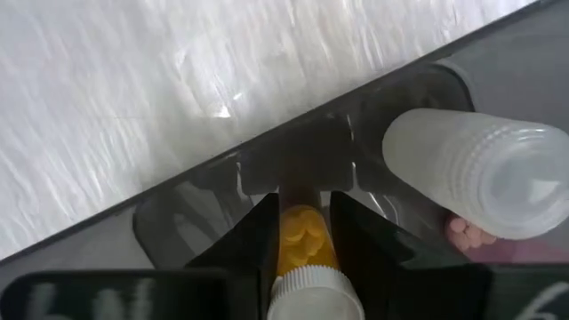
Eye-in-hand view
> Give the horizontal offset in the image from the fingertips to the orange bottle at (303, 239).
4mm left
